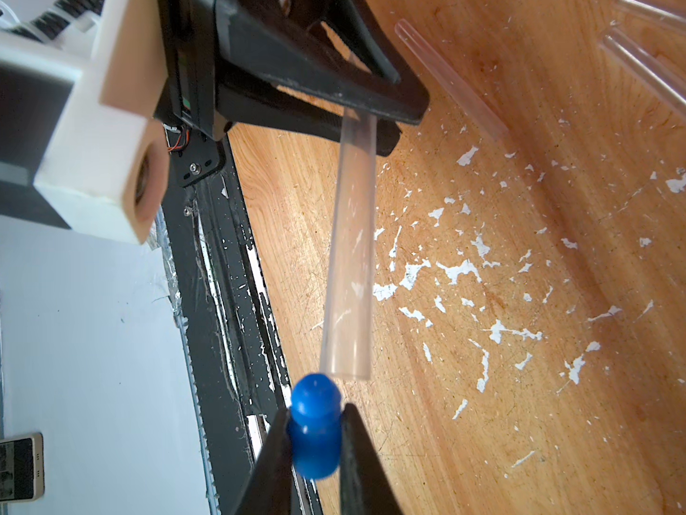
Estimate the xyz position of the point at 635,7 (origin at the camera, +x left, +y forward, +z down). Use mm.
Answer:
(-231, 263, -185)

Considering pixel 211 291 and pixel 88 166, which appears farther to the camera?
pixel 211 291

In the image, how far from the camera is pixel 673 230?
0.813 ft

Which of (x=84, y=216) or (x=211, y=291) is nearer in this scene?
(x=84, y=216)

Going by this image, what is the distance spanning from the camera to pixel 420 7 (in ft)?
1.036

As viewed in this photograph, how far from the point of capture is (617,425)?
0.250m

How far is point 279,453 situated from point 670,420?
0.295 m

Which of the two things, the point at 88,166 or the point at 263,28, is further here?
the point at 263,28

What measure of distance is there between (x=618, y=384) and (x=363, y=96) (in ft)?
0.892

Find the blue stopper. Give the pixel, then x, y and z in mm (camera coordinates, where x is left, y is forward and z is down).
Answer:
(315, 428), at (8, 84, 41)

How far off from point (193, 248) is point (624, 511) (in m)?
0.437

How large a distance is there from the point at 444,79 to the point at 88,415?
57.1 centimetres

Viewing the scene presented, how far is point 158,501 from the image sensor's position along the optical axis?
364 mm

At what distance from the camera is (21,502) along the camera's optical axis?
435 millimetres

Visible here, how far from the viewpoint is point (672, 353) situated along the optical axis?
0.800ft

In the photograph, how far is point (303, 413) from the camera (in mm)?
86

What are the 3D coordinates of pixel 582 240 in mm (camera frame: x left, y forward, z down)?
(-185, 263, -13)

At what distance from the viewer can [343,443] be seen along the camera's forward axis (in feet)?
0.279
